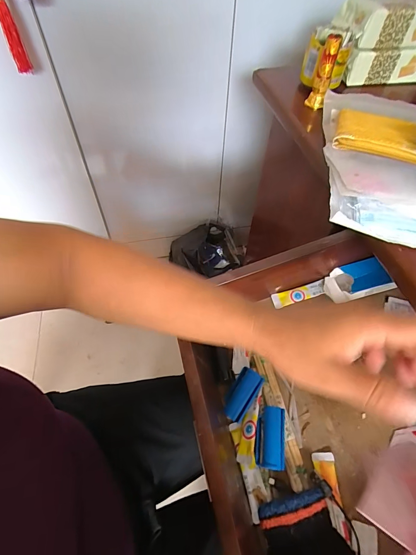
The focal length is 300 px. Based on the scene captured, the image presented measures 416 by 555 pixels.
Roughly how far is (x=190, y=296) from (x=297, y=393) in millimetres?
236

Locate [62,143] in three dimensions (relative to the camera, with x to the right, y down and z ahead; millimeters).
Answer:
(-493, -454, 995)

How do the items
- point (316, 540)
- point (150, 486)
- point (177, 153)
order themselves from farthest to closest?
point (177, 153) → point (150, 486) → point (316, 540)

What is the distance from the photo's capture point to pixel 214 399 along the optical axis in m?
0.43

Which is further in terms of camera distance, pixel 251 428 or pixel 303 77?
pixel 303 77

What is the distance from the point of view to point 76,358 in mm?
928

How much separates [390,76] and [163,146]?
29.93 inches

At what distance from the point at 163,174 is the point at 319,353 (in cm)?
112.3

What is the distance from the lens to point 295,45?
2.779ft

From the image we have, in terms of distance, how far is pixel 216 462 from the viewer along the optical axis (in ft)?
0.93

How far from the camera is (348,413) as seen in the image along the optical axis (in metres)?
0.38

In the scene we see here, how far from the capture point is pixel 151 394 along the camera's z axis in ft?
1.52

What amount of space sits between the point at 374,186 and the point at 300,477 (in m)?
0.32

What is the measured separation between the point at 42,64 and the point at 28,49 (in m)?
0.03

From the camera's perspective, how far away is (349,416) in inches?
14.86

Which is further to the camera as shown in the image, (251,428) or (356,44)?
(356,44)

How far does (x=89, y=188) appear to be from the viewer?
1.17 metres

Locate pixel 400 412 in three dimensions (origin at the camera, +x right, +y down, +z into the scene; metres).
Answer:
(0.121, 0.085, 0.197)

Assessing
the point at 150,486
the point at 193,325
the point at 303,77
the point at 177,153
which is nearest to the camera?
the point at 193,325

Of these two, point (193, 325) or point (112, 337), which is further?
point (112, 337)

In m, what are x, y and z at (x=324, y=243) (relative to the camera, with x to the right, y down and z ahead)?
(0.152, -0.045, 0.397)

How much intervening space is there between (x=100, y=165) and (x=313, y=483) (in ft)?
4.52

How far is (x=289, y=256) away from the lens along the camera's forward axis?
0.41 meters
